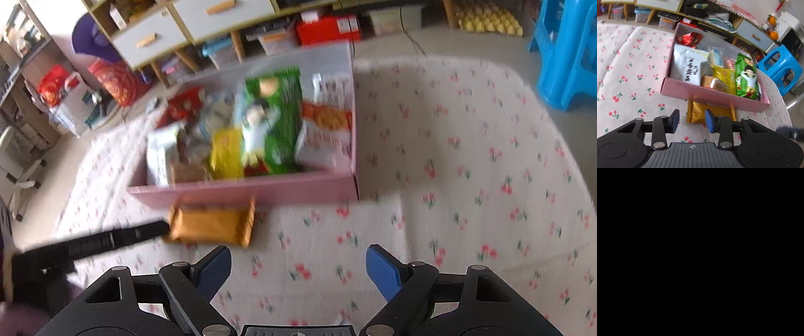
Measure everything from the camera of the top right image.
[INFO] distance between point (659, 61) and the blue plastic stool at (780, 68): 0.946 m
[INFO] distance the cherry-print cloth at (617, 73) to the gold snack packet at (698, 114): 0.159 m
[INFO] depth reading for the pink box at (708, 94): 0.182 m
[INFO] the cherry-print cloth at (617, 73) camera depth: 0.160 m
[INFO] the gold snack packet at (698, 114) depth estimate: 0.177 m
